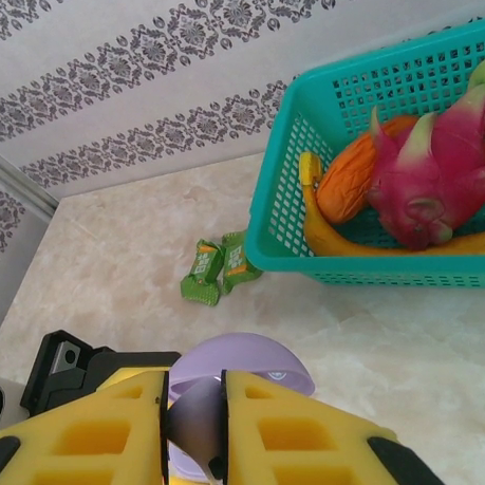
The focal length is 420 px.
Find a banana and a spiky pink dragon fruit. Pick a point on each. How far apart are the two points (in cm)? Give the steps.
Banana: at (325, 242), depth ~ 42.1 cm
Spiky pink dragon fruit: at (436, 173), depth ~ 33.8 cm
Gap in the image plane ~ 8.7 cm
Depth gap = 42.1 - 33.8 = 8.3 cm
Straight-line distance = sqrt(gap in the image plane**2 + depth gap**2) = sqrt(8.7**2 + 8.3**2) = 12.0 cm
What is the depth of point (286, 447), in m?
0.071
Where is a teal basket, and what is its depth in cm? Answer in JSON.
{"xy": [415, 77], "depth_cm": 43.5}
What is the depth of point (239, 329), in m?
0.474
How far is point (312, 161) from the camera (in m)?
0.442
